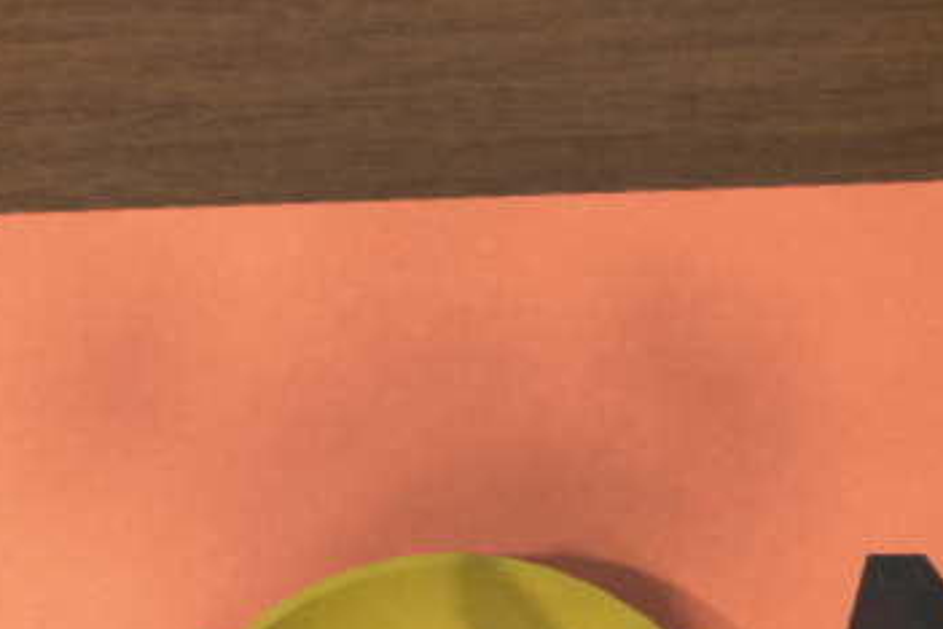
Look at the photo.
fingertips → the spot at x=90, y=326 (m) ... 0.245
